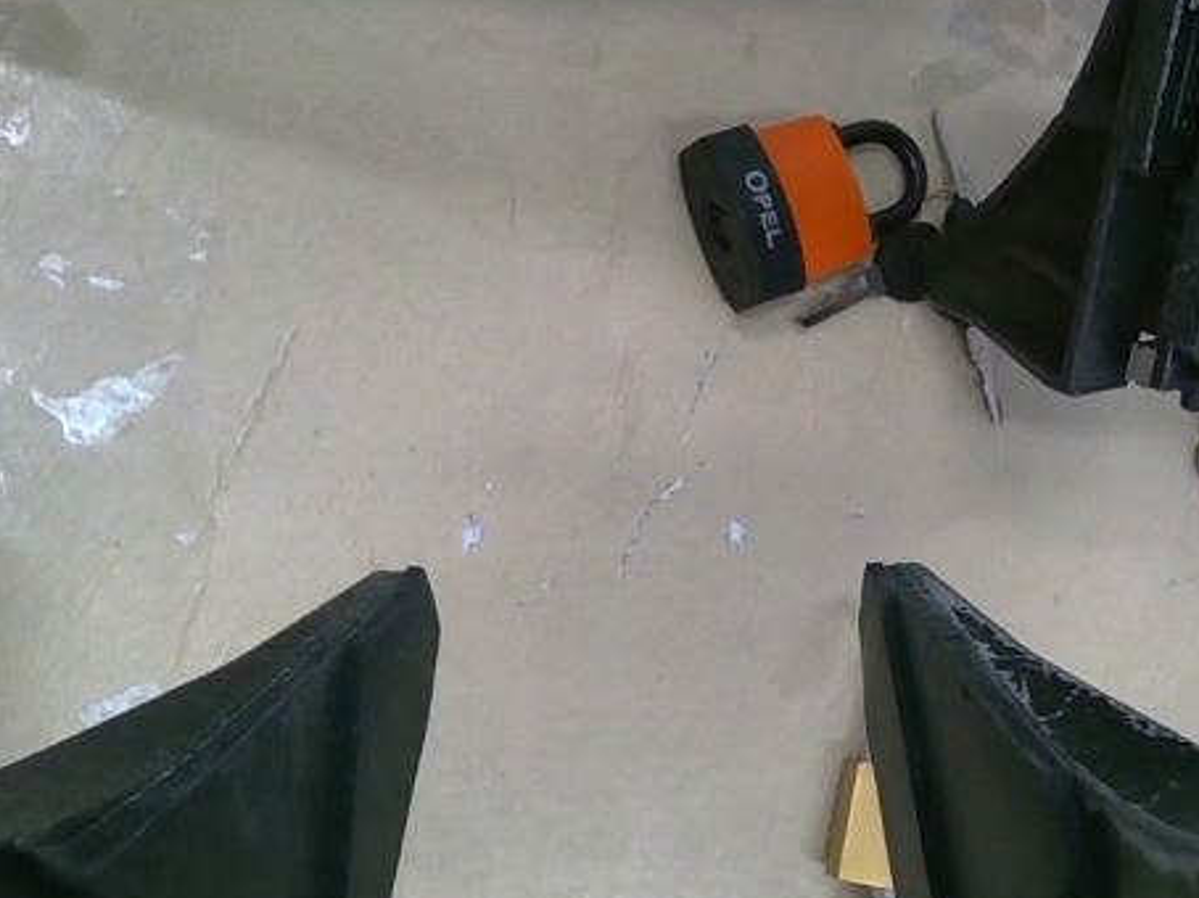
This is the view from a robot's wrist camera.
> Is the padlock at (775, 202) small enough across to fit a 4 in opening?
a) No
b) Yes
b
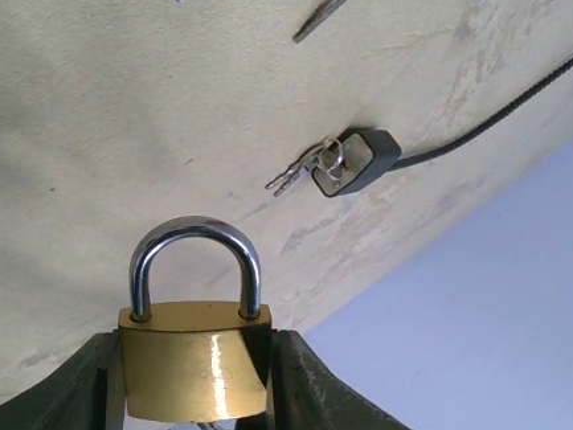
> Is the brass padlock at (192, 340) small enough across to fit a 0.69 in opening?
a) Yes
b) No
b
